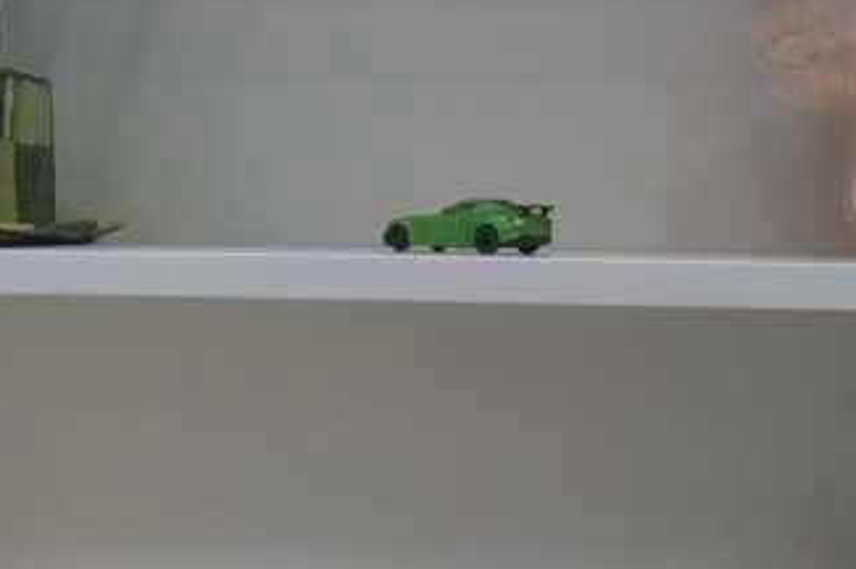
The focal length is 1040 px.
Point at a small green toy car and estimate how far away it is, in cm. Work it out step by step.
Pixel: (472, 225)
Edges: (393, 223), (551, 228)
Apparent span = sqrt((551 - 393)**2 + (228 - 223)**2) = 158 px
Actual span ~ 7.4 cm
Depth = focal length * actual span / apparent span = 1040 * 7.4 / 158 = 48.7 cm
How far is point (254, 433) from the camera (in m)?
0.680
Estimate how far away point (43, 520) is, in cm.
70.5
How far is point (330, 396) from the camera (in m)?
0.671
